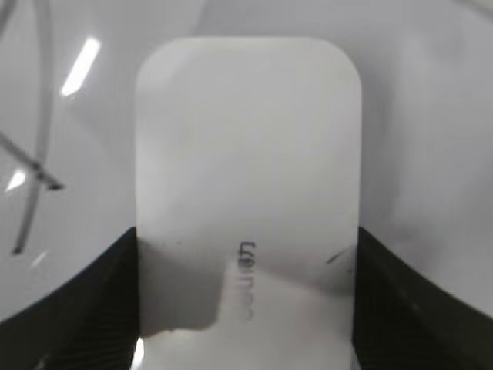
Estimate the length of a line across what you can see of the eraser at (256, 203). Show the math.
Actual size ≈ 6.4 cm
Edge pixels: (136, 203), (358, 203)
Size in the image = 358 − 136 = 222 px
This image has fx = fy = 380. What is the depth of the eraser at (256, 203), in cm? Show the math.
Distance = focal length × actual size ÷ size in the image = 380 × 6.4 ÷ 222 = 11.0 cm
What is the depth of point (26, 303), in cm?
17.5
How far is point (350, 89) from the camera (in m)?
0.10
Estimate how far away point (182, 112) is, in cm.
10.6
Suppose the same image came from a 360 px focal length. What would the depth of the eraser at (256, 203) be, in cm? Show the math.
Distance = focal length × actual size ÷ size in the image = 360 × 6.4 ÷ 222 = 10.4 cm
